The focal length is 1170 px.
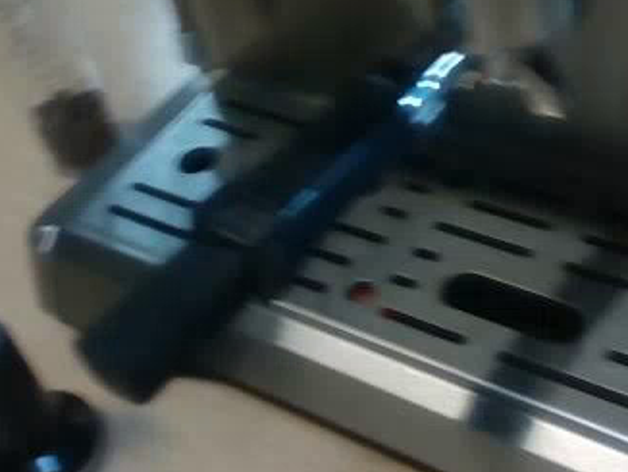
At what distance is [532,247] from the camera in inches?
17.12

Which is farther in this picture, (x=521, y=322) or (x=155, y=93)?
(x=155, y=93)

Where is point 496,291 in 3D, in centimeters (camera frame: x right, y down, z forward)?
(6.6, 2.0, 42.6)

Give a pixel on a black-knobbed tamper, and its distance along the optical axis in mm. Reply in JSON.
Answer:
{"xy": [24, 415], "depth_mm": 451}

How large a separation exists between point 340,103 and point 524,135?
149mm

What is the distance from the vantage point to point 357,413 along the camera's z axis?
422 mm

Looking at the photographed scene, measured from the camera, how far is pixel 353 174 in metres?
0.328

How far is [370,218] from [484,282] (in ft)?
0.194

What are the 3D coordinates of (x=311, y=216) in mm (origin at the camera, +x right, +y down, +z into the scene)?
(-1, -5, 318)

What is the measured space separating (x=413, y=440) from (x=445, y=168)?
0.404 ft

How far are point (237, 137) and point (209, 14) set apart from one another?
0.054 m

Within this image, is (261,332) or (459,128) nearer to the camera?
(261,332)

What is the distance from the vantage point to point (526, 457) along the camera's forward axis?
1.221 ft

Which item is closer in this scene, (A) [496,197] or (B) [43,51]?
(A) [496,197]

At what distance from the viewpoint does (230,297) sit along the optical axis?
303mm

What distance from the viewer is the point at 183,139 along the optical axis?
1.734ft

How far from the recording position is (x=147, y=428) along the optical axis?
1.574 ft

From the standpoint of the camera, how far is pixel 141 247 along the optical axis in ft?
1.566
